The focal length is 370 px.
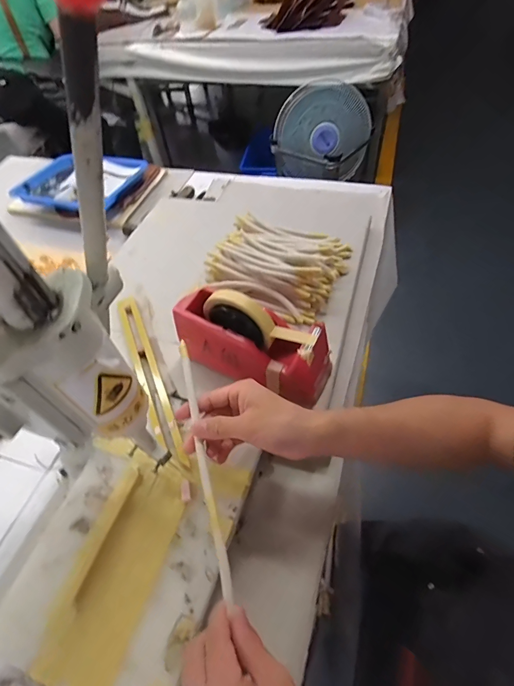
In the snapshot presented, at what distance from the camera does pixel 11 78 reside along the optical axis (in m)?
1.534

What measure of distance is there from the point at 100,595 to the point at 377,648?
0.340 meters

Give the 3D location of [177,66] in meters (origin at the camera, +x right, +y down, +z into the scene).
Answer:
(-0.345, -1.203, 1.615)

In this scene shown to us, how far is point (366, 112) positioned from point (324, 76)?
25.0 centimetres

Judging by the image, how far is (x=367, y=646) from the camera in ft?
1.520

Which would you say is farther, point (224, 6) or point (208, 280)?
point (224, 6)

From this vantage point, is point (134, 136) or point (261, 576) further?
point (134, 136)

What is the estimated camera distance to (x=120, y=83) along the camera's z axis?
175.3 cm

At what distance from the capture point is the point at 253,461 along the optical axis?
0.430m

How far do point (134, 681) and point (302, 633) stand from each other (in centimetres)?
16.3

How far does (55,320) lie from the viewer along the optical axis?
22.8 centimetres

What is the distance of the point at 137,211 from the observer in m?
0.878

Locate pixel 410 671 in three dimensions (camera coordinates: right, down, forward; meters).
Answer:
(0.174, 0.374, 0.421)

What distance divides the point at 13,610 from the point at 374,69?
1.913 meters

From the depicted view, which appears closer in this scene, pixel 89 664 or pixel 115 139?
pixel 89 664

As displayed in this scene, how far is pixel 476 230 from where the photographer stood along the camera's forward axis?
1.327 metres

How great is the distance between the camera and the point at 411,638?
1.429ft

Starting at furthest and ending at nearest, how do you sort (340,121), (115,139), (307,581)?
1. (115,139)
2. (340,121)
3. (307,581)

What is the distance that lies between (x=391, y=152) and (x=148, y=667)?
263.8 centimetres

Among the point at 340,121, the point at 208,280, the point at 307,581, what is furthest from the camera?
the point at 340,121

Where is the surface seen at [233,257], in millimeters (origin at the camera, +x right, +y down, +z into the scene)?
(-38, -138, 596)

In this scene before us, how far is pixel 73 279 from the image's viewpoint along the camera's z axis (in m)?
0.250

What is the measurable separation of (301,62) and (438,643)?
1.886 meters
